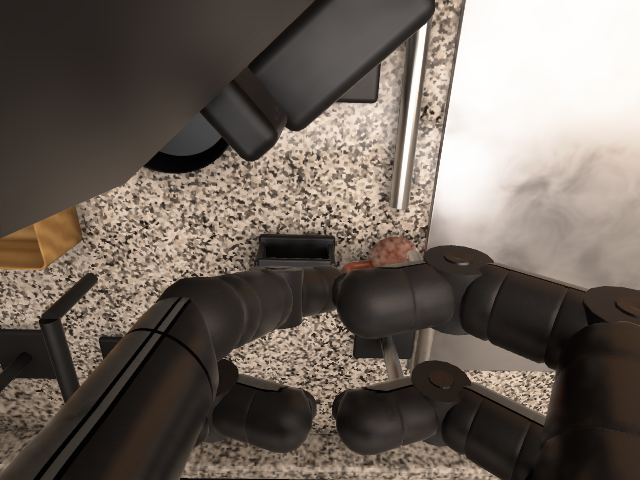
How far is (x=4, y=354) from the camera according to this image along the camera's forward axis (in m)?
0.580

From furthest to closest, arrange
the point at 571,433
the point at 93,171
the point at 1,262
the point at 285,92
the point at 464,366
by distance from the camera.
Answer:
the point at 464,366
the point at 1,262
the point at 285,92
the point at 93,171
the point at 571,433

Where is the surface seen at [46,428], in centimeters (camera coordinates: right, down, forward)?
(-3.5, 2.4, 5.0)

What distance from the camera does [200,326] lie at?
70 mm

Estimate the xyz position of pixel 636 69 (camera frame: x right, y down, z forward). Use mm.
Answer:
(351, -189, 435)

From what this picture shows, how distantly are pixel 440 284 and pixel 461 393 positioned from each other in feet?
0.116

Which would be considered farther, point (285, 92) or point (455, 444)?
point (285, 92)

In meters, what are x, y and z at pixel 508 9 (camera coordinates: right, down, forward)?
(0.197, -0.241, 0.410)

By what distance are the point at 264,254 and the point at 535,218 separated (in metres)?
0.351

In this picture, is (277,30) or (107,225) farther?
(107,225)

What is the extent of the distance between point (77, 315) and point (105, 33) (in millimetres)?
627

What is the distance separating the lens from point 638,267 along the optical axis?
53.8cm

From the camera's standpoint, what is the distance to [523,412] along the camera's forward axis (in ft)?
0.317

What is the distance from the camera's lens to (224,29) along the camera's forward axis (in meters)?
0.079

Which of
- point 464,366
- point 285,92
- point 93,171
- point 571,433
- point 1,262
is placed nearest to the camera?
point 571,433

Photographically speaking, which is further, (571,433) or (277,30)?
(277,30)

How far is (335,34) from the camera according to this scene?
19.7cm

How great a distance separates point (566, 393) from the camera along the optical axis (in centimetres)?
5.8

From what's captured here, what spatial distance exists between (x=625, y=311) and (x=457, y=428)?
4.9 cm

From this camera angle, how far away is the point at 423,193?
49.8 centimetres

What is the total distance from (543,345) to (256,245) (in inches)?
18.38

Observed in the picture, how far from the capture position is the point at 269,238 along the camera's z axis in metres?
0.506

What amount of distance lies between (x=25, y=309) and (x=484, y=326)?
66.7 cm
